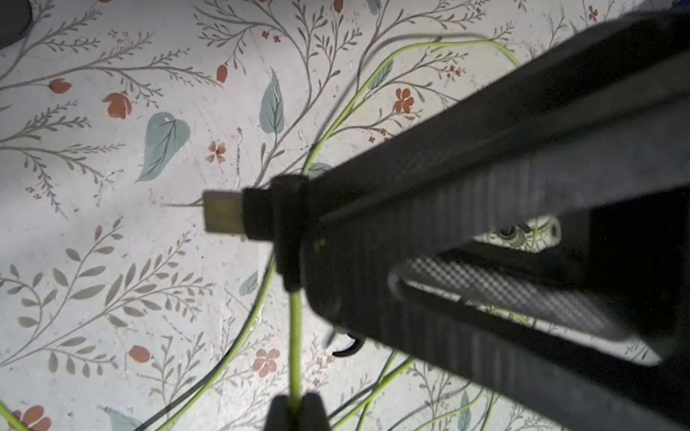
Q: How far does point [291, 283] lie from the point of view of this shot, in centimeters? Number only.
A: 8.4
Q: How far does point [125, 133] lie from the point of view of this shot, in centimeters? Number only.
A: 18.9
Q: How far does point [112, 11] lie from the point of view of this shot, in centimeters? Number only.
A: 18.4
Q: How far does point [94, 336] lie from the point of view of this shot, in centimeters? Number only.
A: 18.6
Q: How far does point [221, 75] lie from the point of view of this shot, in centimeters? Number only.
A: 21.3
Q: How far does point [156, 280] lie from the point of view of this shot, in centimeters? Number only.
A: 19.9
